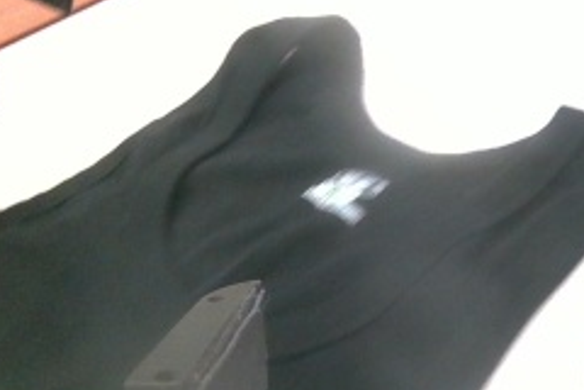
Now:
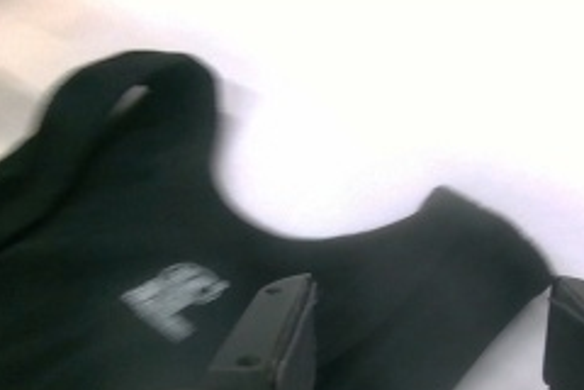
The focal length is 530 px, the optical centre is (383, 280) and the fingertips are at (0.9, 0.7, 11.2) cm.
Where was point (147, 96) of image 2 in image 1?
[303, 51]
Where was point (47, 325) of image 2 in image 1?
[245, 213]
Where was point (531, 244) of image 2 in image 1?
out of view
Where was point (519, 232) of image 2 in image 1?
out of view
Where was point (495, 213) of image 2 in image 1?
out of view
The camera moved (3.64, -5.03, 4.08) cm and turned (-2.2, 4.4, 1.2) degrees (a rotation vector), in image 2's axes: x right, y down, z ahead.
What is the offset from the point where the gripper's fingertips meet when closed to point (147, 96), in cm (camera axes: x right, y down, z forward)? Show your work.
Same point in image 1: (303, 51)
Lens distortion: small
With the camera's turn undone = (303, 51) rotated by (2.2, -4.4, -1.2) degrees = (254, 25)
Shift in x = 254 - 147 = 107 px
Pixels from centre = 254 - 383 = -129 px
Depth = (focal length * move right - pixels from centre * move ahead) / shift = (530 * 3.64 - (-129) * 4.08) / 107 = (1929.2 - (-526.32)) / 107 = 2455.52 / 107 = 22.9 cm
Right of the camera = (x - centre x) * depth / focal length = (147 - 383) * 22.9 / 530 = -10.2 cm
Down from the camera = (y - centre y) * depth / focal length = (96 - 280) * 22.9 / 530 = -8.0 cm
Offset = (right, down, depth) - fingertips = (-10.2, -8.0, 22.9) - (0.9, 0.7, 11.2) = (-11.1, -8.7, 11.7) cm
Between the fingers? no
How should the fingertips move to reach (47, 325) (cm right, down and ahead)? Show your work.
Same point in image 1: (245, 213)
Lens distortion: small
With the camera's turn undone = (245, 213) rotated by (2.2, -4.4, -1.2) degrees = (198, 194)
Shift in x = 198 - 47 = 151 px
Pixels from centre = 198 - 383 = -185 px
Depth = (focal length * move right - pixels from centre * move ahead) / shift = (530 * 3.64 - (-185) * 4.08) / 151 = (1929.2 - (-754.8)) / 151 = 2684 / 151 = 17.8 cm
Right of the camera = (x - centre x) * depth / focal length = (47 - 383) * 17.8 / 530 = -11.3 cm
Down from the camera = (y - centre y) * depth / focal length = (325 - 280) * 17.8 / 530 = 1.5 cm
Offset = (right, down, depth) - fingertips = (-11.3, 1.5, 17.8) - (0.9, 0.7, 11.2) = (-12.2, 0.8, 6.6) cm
Between the fingers? no
